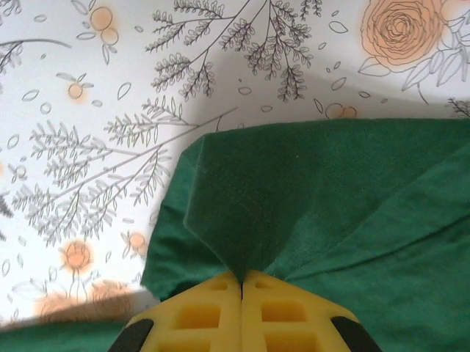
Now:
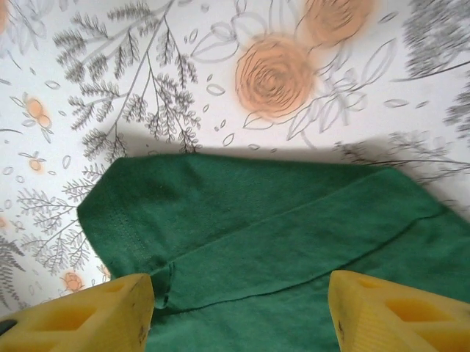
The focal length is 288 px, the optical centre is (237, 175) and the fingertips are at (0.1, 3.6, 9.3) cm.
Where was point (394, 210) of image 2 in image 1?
out of view
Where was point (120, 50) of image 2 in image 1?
out of view
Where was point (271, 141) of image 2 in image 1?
[384, 90]
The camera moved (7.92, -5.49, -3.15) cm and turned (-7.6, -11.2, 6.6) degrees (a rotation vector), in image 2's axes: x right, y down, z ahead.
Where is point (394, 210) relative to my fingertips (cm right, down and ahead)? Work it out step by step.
Match in image 1: out of view, so can't triangulate
Depth by eye ≈ 14.6 cm
Right of the camera = (x - centre x) × depth / focal length = (394 - 237) × 14.6 / 288 = 8.0 cm
Down from the camera = (y - centre y) × depth / focal length = (210 - 175) × 14.6 / 288 = 1.8 cm
From the fingertips = (right, down, depth) - fingertips = (8.0, 1.8, 14.6) - (0.1, 3.6, 9.3) = (7.9, -1.8, 5.3) cm
If I closed now, would that point be between the fingertips? no
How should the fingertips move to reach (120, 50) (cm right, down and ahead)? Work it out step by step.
Match in image 1: out of view, so can't triangulate
Depth by eye ≈ 15.8 cm
Right of the camera = (x - centre x) × depth / focal length = (120 - 237) × 15.8 / 288 = -6.4 cm
Down from the camera = (y - centre y) × depth / focal length = (50 - 175) × 15.8 / 288 = -6.9 cm
From the fingertips = (right, down, depth) - fingertips = (-6.4, -6.9, 15.8) - (0.1, 3.6, 9.3) = (-6.5, -10.5, 6.5) cm
If I closed now, would that point be between the fingertips? no
